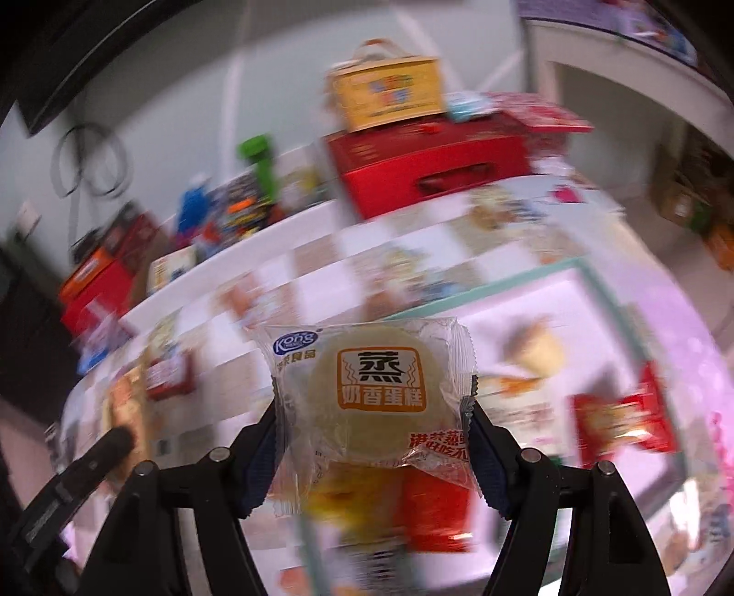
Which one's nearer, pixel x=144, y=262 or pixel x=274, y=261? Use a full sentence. Of pixel x=144, y=262 and pixel x=274, y=261, nearest the camera position is pixel x=274, y=261.
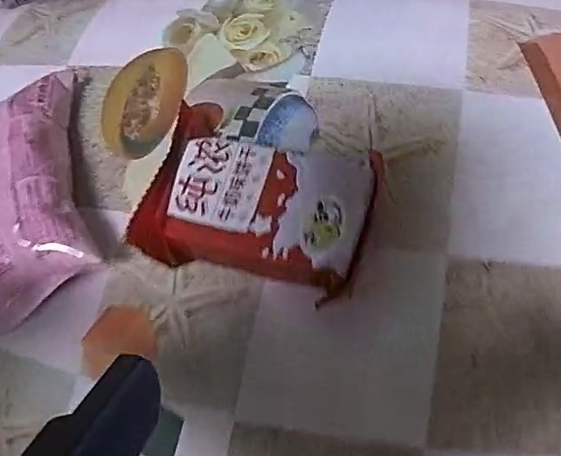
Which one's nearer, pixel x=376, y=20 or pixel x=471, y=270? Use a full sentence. Of pixel x=376, y=20 and pixel x=471, y=270, nearest the camera position is pixel x=471, y=270.
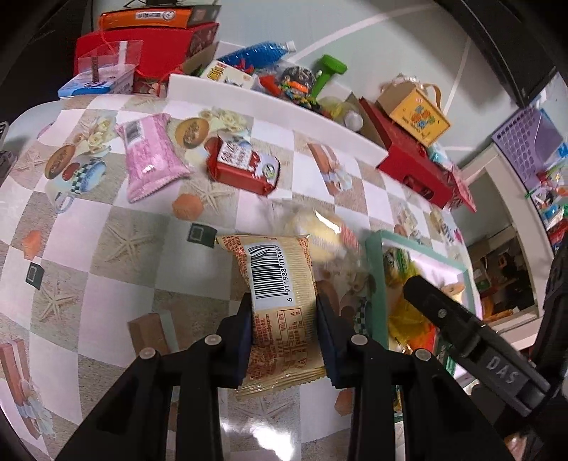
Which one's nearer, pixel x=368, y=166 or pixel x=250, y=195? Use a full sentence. Of pixel x=368, y=166 and pixel x=250, y=195, nearest the camera position is pixel x=250, y=195.
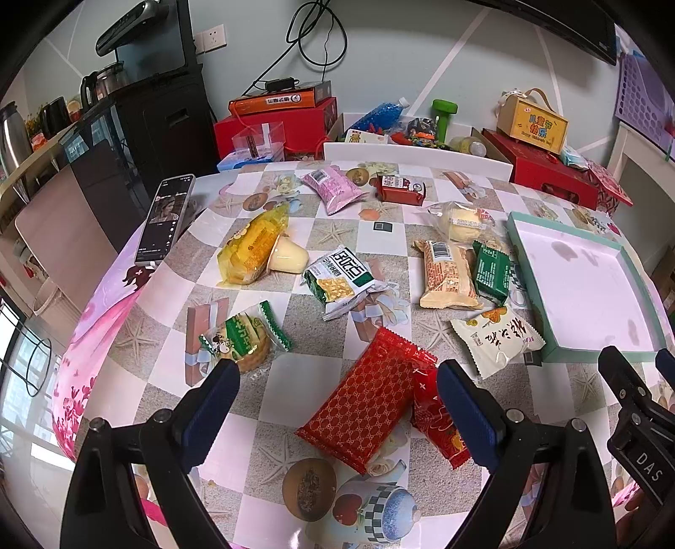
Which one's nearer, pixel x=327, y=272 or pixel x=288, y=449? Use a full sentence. Of pixel x=327, y=272 and pixel x=288, y=449, nearest the camera position is pixel x=288, y=449.
